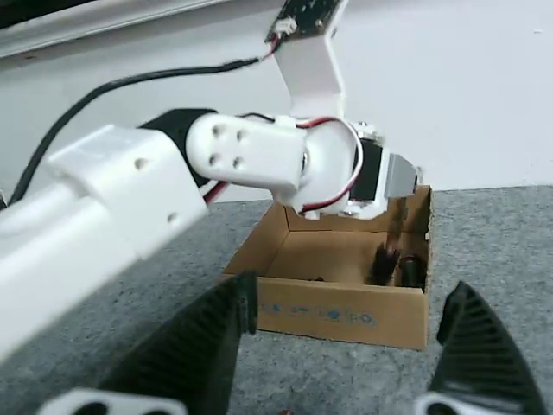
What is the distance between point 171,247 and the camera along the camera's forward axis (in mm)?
459

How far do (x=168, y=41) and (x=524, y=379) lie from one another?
47.7cm

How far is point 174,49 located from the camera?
458mm

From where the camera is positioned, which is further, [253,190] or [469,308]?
[253,190]

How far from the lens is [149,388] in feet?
0.245

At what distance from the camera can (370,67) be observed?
412 mm

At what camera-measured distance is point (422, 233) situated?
14.98 inches

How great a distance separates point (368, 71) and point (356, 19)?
0.052 meters

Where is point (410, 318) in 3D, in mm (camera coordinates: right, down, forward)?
(81, 72, 254)

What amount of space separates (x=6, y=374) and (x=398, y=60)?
1.509 ft

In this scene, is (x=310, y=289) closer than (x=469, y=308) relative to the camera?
No

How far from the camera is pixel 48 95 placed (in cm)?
53.6

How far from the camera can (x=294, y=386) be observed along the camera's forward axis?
259 millimetres

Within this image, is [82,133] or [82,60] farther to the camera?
[82,133]

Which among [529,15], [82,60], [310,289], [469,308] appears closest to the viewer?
[469,308]

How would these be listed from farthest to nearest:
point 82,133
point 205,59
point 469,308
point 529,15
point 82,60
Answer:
1. point 82,133
2. point 82,60
3. point 205,59
4. point 529,15
5. point 469,308

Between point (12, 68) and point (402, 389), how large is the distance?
610 millimetres

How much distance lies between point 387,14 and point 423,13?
3.4cm

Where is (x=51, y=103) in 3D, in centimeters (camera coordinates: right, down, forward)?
(-32.5, -14.5, 54.1)

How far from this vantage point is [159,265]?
0.429 m

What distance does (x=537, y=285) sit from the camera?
11.63 inches

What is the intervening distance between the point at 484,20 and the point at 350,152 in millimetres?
265

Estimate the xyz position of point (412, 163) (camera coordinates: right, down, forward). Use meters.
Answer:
(0.146, -0.051, 0.451)
